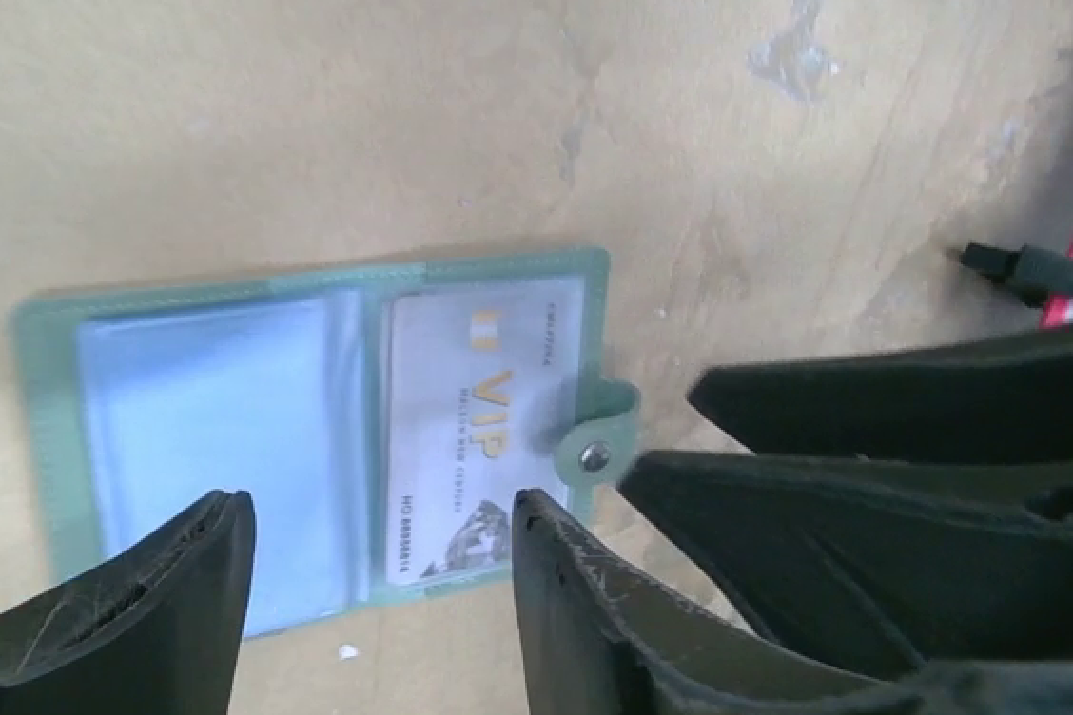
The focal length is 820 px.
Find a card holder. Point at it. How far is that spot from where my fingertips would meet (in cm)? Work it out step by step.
Where the fingertips would meet: at (380, 509), depth ~ 14.8 cm
Card holder: at (379, 392), depth ~ 22.4 cm
Forward = object depth - fingertip depth = 22.4 - 14.8 = 7.6 cm
Right of the fingertips ~ -0.4 cm
Down from the fingertips ~ -1.9 cm
Total distance = sqrt(forward**2 + right**2 + down**2) = sqrt(7.6**2 + (-0.4)**2 + (-1.9)**2) = 7.8 cm
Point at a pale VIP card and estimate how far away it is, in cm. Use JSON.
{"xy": [486, 335], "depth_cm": 23.1}
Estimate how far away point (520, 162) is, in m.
0.224
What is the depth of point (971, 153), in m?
0.293
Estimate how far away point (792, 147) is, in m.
0.260
